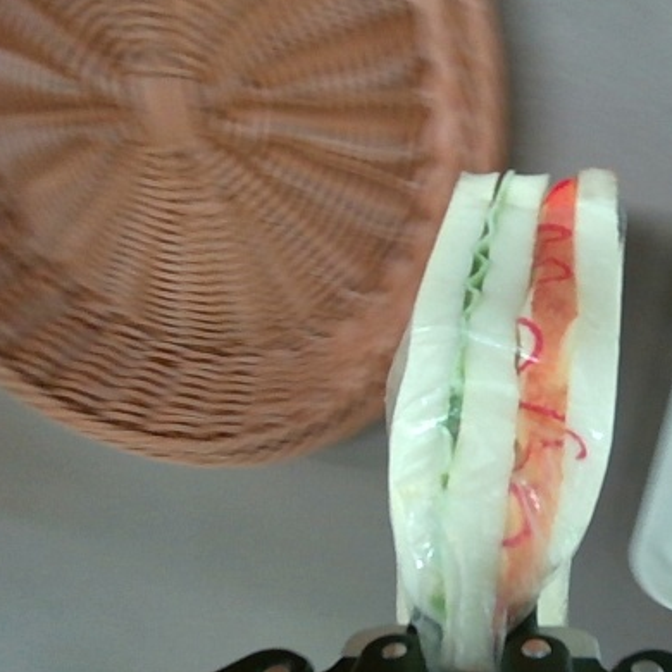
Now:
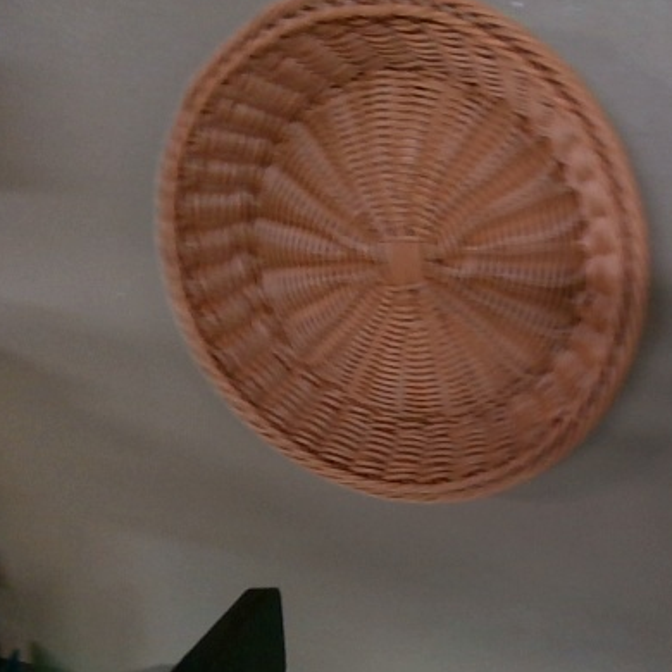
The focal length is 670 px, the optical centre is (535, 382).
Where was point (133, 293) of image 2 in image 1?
out of view
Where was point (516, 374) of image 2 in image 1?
[336, 291]
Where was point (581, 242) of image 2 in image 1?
[422, 91]
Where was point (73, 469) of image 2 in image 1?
out of view
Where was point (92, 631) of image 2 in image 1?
out of view
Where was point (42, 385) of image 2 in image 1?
out of view
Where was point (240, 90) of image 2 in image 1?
out of view
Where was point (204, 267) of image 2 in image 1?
out of view
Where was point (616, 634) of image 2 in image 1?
hidden
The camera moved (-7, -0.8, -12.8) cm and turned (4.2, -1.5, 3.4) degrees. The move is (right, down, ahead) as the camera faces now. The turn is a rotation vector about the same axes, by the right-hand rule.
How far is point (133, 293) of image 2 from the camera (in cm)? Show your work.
Match in image 1: out of view, so can't triangulate
Estimated depth ≈ 47.9 cm
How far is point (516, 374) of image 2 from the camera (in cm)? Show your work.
Match in image 1: (336, 291)
Lens distortion: small
With the camera's turn undone = (336, 291) rotated by (-4.2, 1.5, -3.4) degrees = (353, 352)
Parallax in x = 353 - 516 = -163 px
Pixels from centre = 353 - 535 = -182 px
Depth = (focal length * move right - pixels from centre * move ahead) / parallax = (670 * (-7) - (-182) * (-12.8)) / (-163) = (-4690 - 2329.6) / (-163) = -7019.6 / (-163) = 43.1 cm
